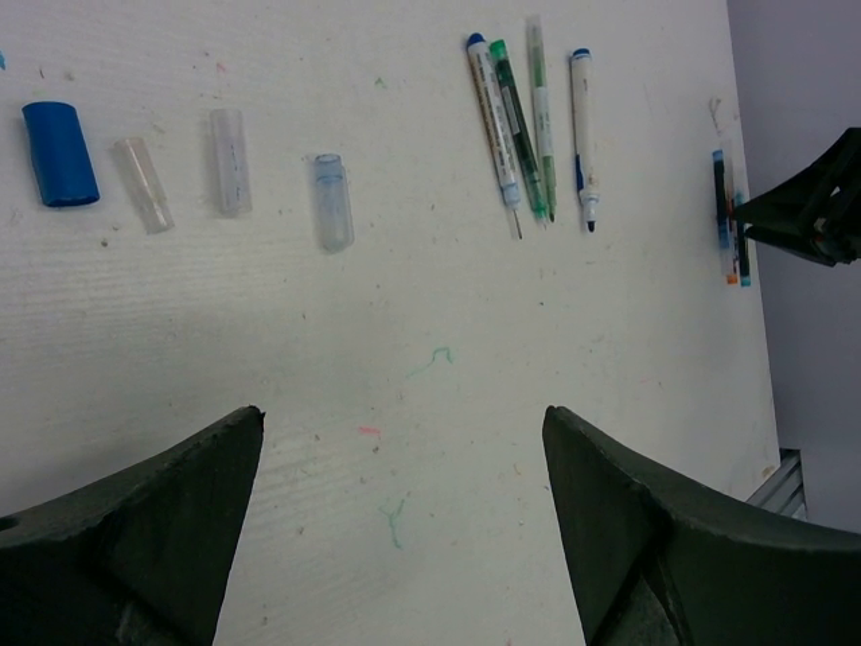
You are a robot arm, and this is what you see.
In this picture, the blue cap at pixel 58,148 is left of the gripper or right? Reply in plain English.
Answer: Aligning the TCP with the blue cap at pixel 58,148 requires a shift to the left.
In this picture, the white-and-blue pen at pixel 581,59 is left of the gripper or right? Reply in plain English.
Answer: Aligning the TCP with the white-and-blue pen at pixel 581,59 requires a shift to the right.
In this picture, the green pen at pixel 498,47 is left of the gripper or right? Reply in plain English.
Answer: Aligning the TCP with the green pen at pixel 498,47 requires a shift to the right.
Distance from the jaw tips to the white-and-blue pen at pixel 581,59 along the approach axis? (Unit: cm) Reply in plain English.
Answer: Along where the gripper points, the separation between its tips and the white-and-blue pen at pixel 581,59 is 32.6 cm.
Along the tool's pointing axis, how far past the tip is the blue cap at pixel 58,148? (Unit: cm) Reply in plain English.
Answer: Along where the gripper points, the separation between its tips and the blue cap at pixel 58,148 is 7.5 cm.
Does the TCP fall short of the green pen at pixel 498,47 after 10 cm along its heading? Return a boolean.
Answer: true
